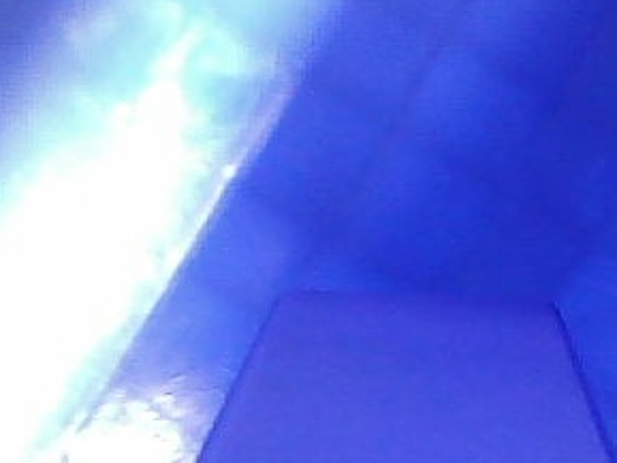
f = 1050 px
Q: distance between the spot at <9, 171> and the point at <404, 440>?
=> Around 20.9 cm.
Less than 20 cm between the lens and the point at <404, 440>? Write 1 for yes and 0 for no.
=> 1
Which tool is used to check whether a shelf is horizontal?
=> A spirit level
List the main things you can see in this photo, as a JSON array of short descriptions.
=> ["flat blue-violet shape with straight edges", "plain blue surface", "very bright white and pale cyan area", "thin pale diagonal edge"]
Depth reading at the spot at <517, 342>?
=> Looks like 14.0 cm.
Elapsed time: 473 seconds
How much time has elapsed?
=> 473 seconds
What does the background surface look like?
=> Plain, blurry and deep blue
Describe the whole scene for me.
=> The picture is blurry and almost entirely tinted blue. A very bright white and pale cyan area fills the left side, bordered by a diagonal edge, and a flat blue-violet shape with straight edges rises from the bottom. The rest is a plain, darker blue surface with little detail.
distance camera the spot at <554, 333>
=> Around 14.4 cm.
